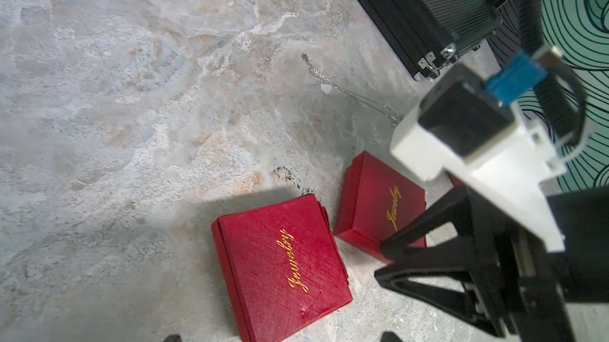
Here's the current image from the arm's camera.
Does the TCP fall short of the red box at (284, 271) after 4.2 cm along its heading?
yes
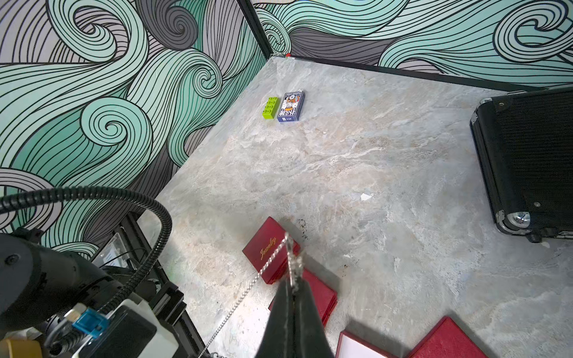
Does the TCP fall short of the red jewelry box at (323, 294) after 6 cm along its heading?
yes
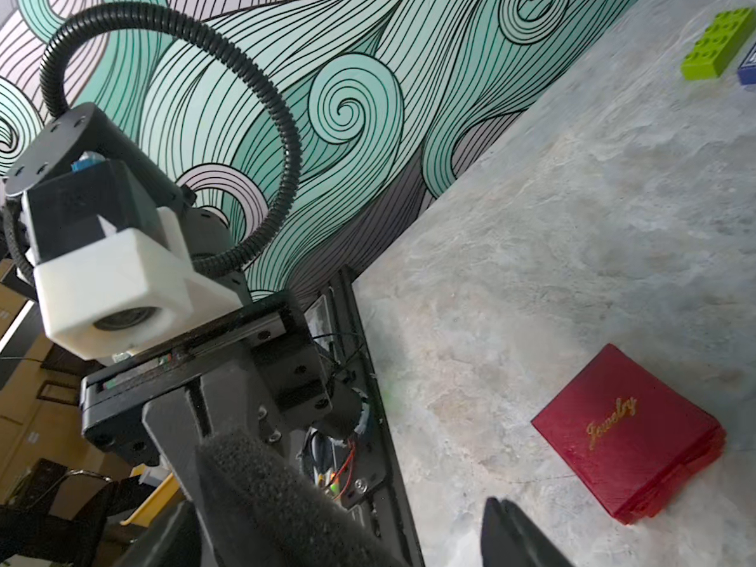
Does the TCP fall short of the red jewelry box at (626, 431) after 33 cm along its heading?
no
